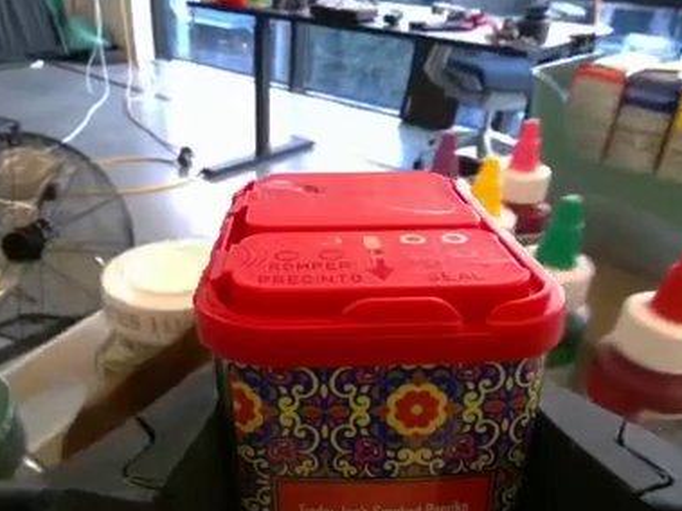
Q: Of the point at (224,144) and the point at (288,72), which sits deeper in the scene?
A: The point at (288,72)
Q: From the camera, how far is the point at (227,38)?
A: Approximately 13.9 ft
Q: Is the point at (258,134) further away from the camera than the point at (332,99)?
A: No
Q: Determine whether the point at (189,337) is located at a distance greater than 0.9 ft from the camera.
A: No
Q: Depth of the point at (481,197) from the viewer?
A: Approximately 0.8 ft
